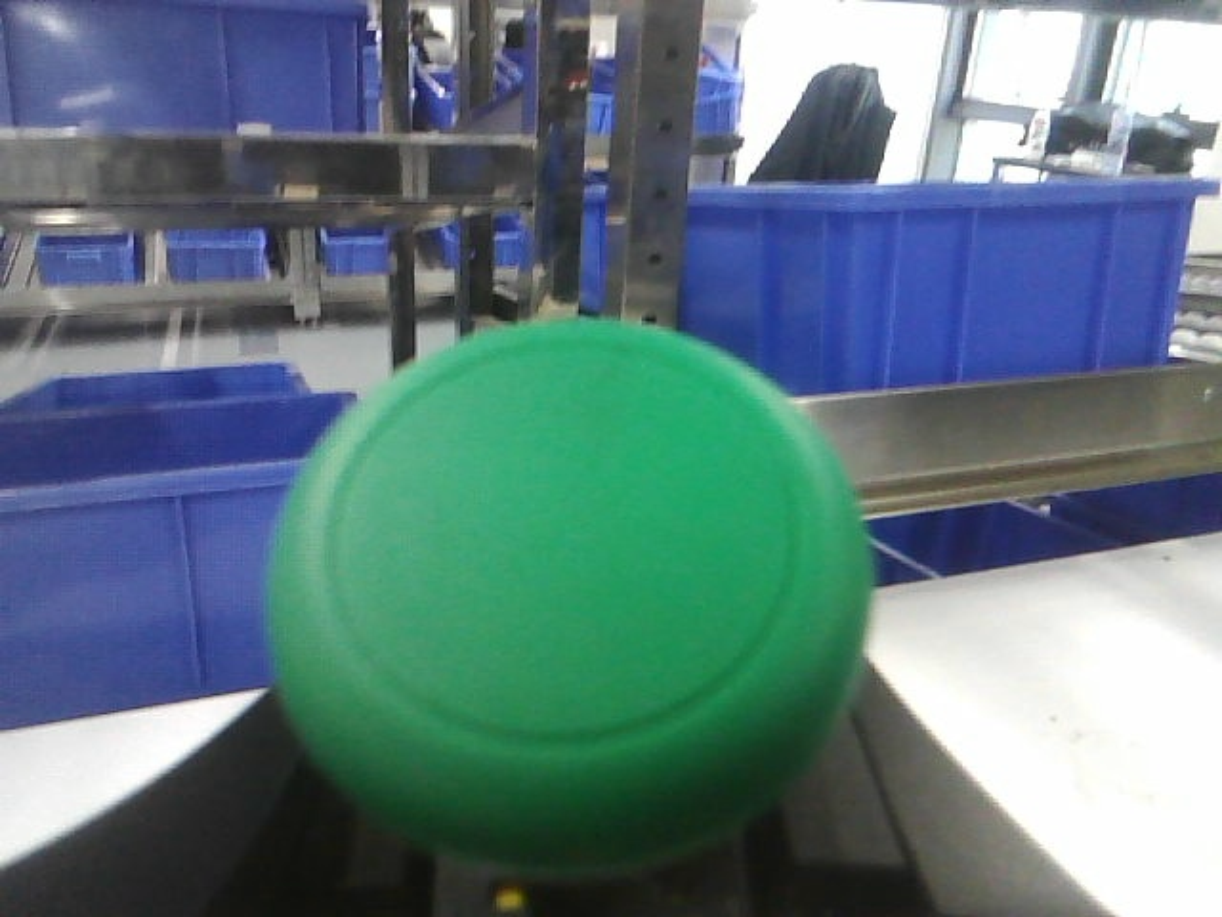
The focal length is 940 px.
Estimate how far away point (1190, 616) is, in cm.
76.8
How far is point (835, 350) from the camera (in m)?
0.717
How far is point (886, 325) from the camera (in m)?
0.705
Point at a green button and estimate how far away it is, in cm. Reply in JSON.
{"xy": [568, 593], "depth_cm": 6.9}
